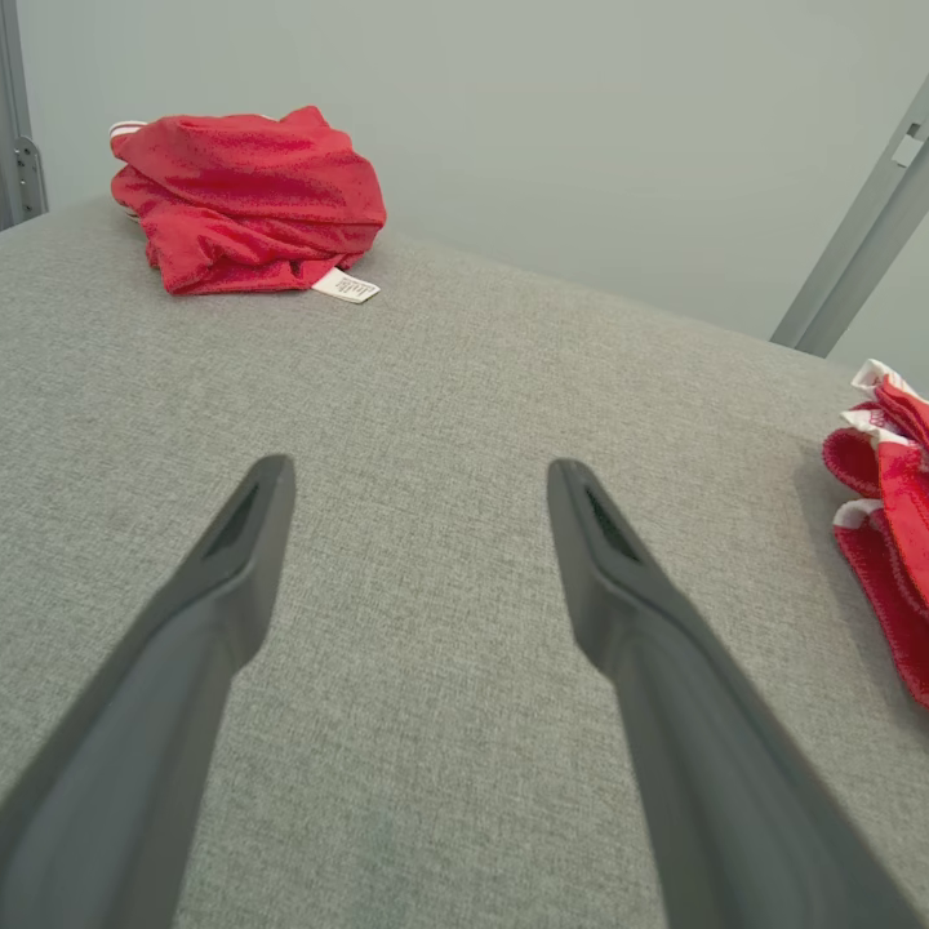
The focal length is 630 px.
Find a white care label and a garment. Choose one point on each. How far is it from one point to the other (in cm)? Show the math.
White care label: at (338, 285), depth ≈ 35.2 cm
Garment: at (247, 189), depth ≈ 32.8 cm
Difference in the image plane ≈ 6.4 cm
Depth difference = 35.2 - 32.8 = 2.4 cm
Distance = √(difference in the image plane² + depth difference²) = √(6.4² + 2.4²) = 6.8 cm
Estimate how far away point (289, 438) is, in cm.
25.0
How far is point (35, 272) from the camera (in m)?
0.33
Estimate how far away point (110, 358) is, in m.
0.27
